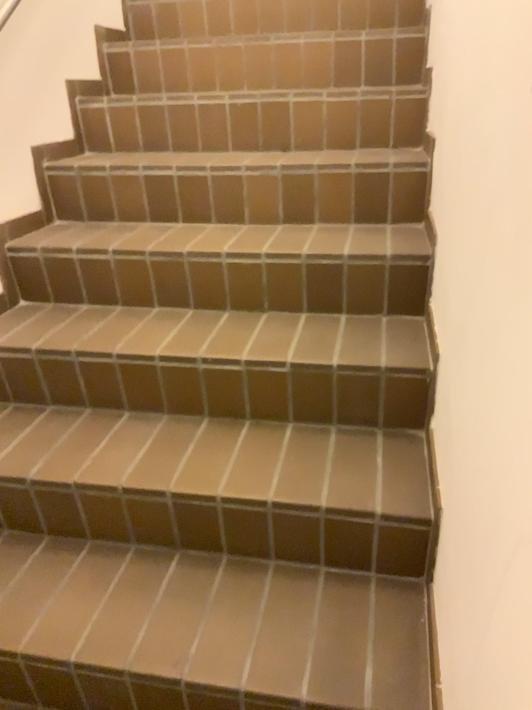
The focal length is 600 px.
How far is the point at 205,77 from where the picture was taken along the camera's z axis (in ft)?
7.23

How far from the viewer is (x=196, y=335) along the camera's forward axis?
151cm

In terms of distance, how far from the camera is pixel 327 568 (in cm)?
124

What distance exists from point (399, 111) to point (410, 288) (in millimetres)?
710

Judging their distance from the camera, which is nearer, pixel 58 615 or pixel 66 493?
pixel 58 615

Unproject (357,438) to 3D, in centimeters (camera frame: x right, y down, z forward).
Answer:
(22, 21, 139)

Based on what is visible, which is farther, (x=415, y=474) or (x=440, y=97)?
(x=440, y=97)

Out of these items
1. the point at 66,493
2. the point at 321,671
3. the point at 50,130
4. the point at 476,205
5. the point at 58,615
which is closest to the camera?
the point at 476,205

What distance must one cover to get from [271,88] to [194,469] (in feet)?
4.80

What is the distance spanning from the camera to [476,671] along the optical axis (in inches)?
26.7

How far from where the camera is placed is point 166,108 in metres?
2.02

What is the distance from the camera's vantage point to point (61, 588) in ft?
4.02

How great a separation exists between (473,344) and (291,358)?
2.01 ft

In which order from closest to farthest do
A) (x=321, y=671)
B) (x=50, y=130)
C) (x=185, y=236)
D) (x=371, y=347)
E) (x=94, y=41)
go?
1. (x=321, y=671)
2. (x=371, y=347)
3. (x=185, y=236)
4. (x=50, y=130)
5. (x=94, y=41)

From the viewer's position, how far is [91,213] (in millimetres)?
1923

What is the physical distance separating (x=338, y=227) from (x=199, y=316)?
47 centimetres

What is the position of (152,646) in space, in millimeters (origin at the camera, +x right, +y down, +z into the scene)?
(-207, 550, 1098)

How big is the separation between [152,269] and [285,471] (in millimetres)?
710

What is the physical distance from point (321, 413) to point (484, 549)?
76cm

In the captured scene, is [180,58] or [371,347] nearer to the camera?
[371,347]

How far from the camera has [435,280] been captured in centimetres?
134

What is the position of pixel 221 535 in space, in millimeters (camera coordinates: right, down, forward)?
(-93, 403, 1280)

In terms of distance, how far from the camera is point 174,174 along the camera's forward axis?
1.82 meters
